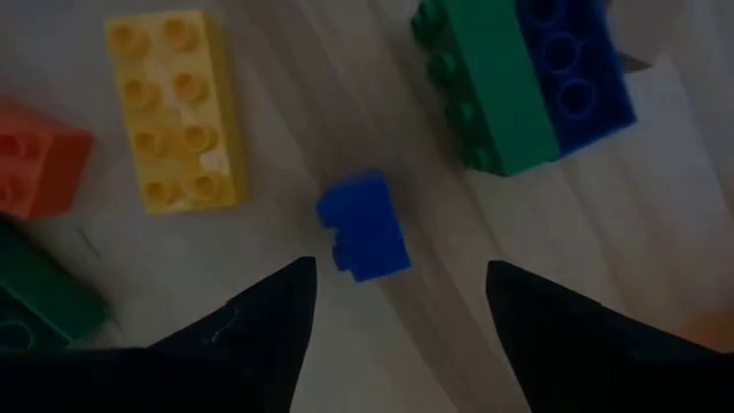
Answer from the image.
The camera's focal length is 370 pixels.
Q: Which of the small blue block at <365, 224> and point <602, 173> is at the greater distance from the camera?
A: Point <602, 173>.
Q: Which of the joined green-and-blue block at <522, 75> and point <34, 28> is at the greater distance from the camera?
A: Point <34, 28>.
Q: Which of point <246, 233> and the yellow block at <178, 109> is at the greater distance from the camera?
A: Point <246, 233>.
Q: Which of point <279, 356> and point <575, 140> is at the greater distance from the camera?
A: Point <575, 140>.
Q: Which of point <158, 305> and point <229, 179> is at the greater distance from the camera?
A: Point <158, 305>.
